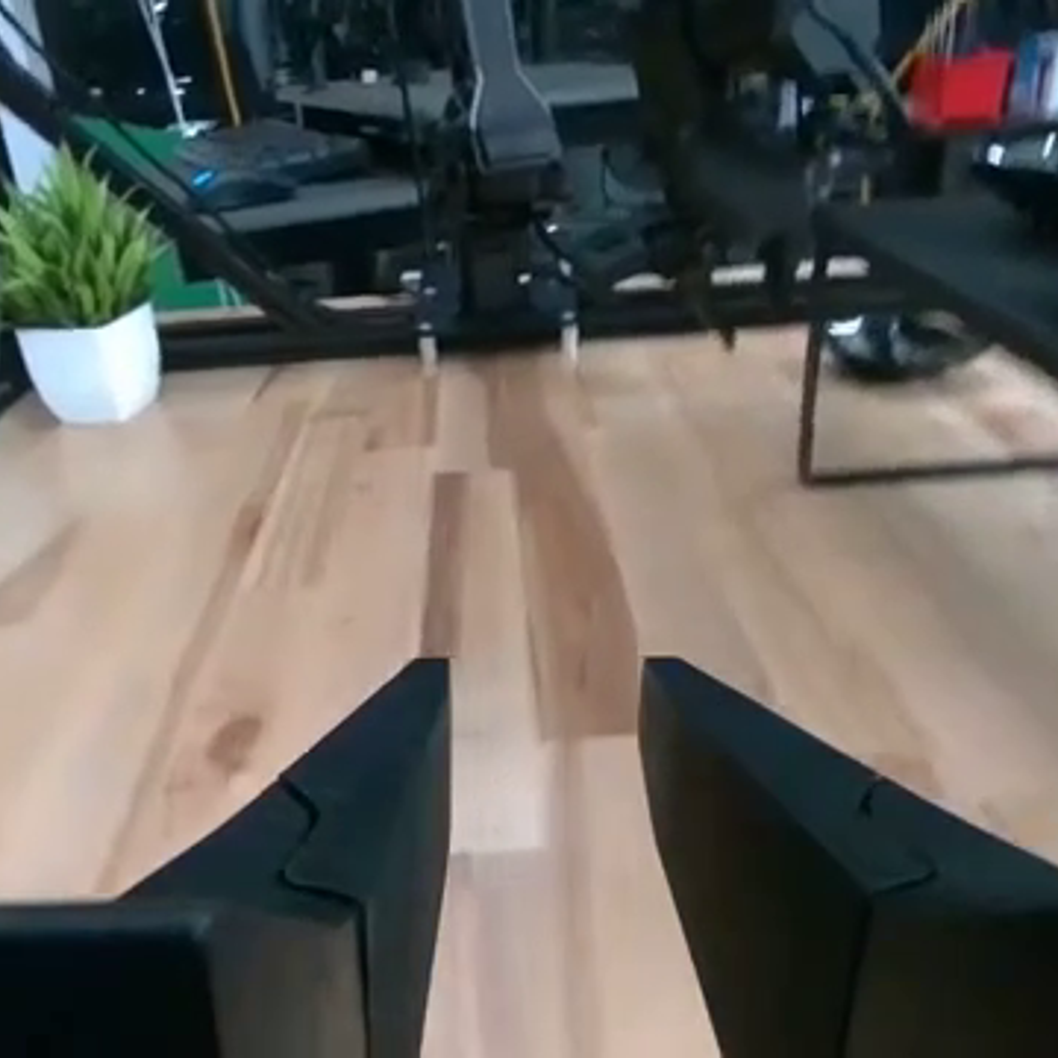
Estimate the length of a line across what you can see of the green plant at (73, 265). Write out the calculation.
Real size ≈ 9.5 cm
Edge pixels: (25, 188), (110, 323)
Size in pixels = √((110 − 25)² + (323 − 188)²) = 160 px
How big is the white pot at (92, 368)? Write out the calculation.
Real size ≈ 8.3 cm
Edge pixels: (33, 383), (160, 359)
Size in pixels = √((160 − 33)² + (383 − 359)²) = 129 px
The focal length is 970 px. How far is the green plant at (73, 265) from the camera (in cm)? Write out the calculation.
Distance from the camera = focal length × real size ÷ size in pixels = 970 × 9.5 ÷ 160 = 57.6 cm
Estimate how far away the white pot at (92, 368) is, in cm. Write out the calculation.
Distance from the camera = focal length × real size ÷ size in pixels = 970 × 8.3 ÷ 129 = 62.4 cm
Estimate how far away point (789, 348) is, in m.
0.682
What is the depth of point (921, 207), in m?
0.422
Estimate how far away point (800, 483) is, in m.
0.499
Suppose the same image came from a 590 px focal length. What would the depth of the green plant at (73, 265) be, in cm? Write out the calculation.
Distance from the camera = focal length × real size ÷ size in pixels = 590 × 9.5 ÷ 160 = 35.0 cm
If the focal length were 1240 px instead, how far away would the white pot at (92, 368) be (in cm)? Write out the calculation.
Distance from the camera = focal length × real size ÷ size in pixels = 1240 × 8.3 ÷ 129 = 79.8 cm
